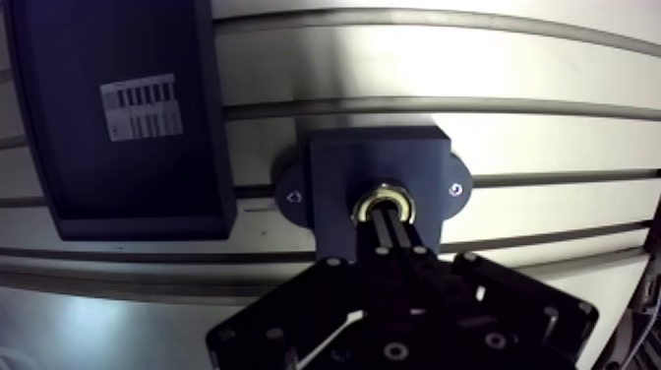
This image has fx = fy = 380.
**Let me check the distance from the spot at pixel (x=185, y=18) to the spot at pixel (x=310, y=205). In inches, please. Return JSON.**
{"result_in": 4.9}

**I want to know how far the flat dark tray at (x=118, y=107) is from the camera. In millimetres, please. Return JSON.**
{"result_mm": 199}

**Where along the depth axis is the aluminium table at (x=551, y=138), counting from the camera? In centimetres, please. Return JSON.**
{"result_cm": 21.1}

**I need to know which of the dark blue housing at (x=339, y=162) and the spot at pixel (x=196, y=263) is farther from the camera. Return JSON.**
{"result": "spot at pixel (x=196, y=263)"}

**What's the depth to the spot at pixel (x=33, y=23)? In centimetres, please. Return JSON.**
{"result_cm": 17.1}

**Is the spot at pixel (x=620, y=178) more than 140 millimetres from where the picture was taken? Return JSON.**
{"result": true}

